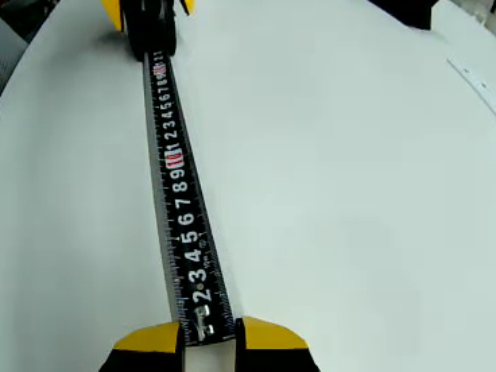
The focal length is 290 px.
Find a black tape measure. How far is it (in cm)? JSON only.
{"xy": [190, 262], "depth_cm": 13.3}
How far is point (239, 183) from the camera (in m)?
0.17
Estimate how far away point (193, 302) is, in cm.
12.0
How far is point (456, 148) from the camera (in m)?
0.18
